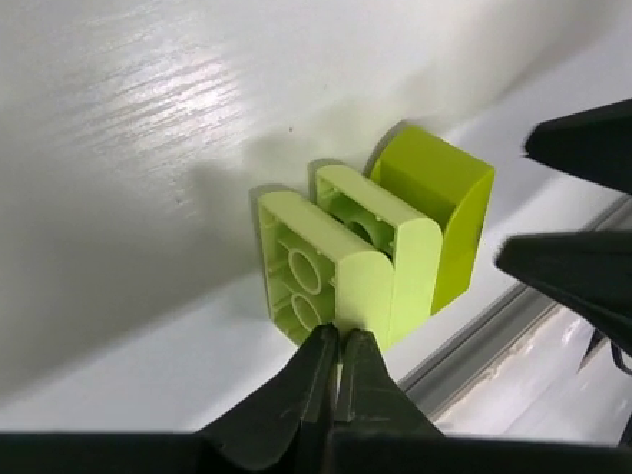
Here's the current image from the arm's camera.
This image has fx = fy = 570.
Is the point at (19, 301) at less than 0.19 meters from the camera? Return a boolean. true
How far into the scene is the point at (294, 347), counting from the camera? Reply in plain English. Somewhere near 0.186 meters.
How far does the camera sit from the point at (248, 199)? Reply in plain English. The point at (248, 199) sits about 0.147 meters away.
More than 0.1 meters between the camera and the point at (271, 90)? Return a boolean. true
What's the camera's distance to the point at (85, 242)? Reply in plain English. I'd estimate 0.123 meters.
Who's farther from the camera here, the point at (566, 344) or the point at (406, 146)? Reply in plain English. The point at (566, 344) is the farther one.
